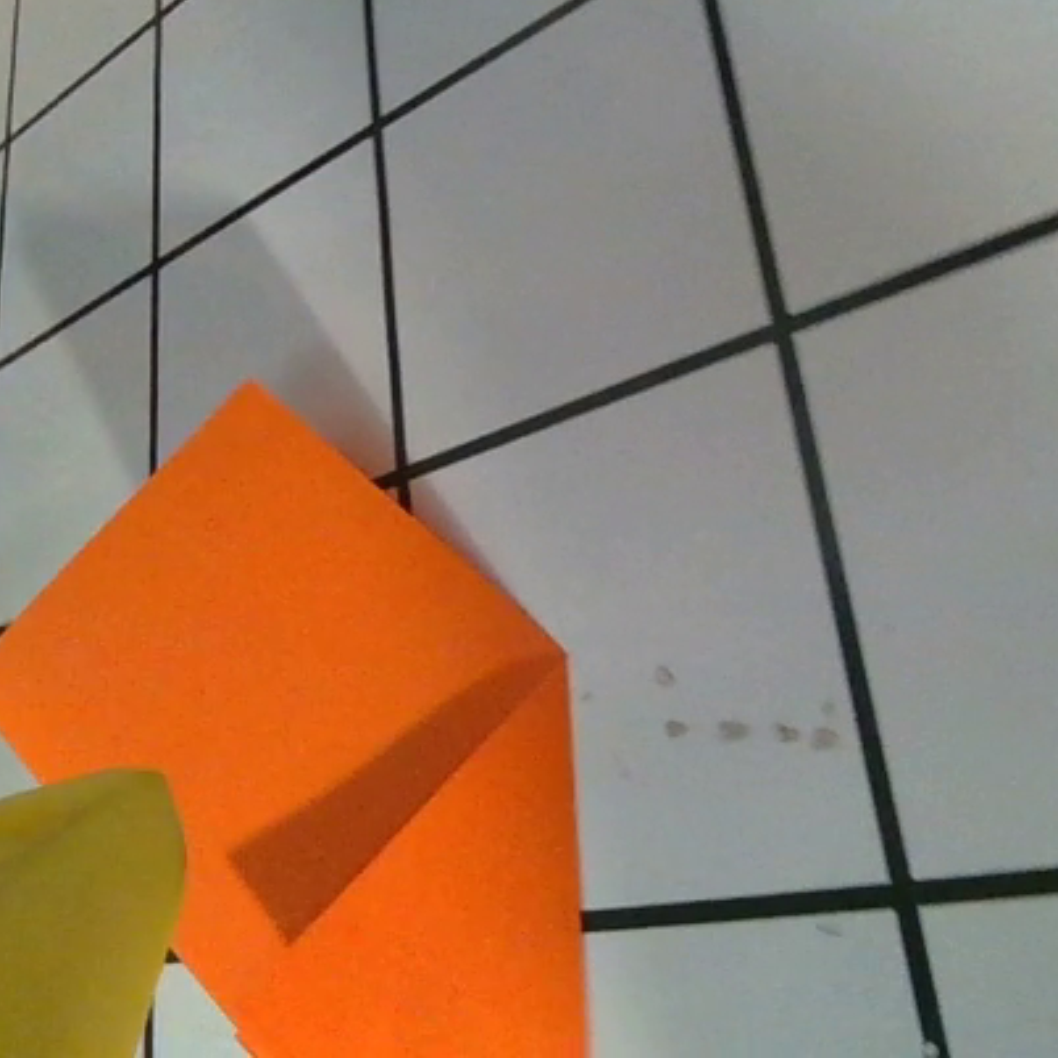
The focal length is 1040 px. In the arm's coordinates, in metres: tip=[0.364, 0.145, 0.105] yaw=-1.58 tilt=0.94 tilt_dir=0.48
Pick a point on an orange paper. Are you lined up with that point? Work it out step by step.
Orange paper: at (351, 709)
Where the gripper would land if it went straight down: (937, 804)
Offset right in the image ≈ -0.114 m
Offset up in the image ≈ 0.020 m
Image right, in the arm's axes = (cos(yaw), sin(yaw)) = (cos(-1.58), sin(-1.58)) = (-0.009, -1.000)
Image up, in the arm's axes = (-sin(yaw), cos(yaw)) = (1.000, -0.009)
Move = offset right * image right + offset up * image up = -0.114 * (-0.009, -1.000) + 0.020 * (1.000, -0.009) = (0.021, 0.114) m
New position = tip + move = (0.364, 0.145) + (0.021, 0.114) = (0.385, 0.259) m
Length of the move = sqrt(0.021^2 + 0.114^2) = 0.116 m
Lined up (within 0.02 m)? 0.116 >= 0.02, so no
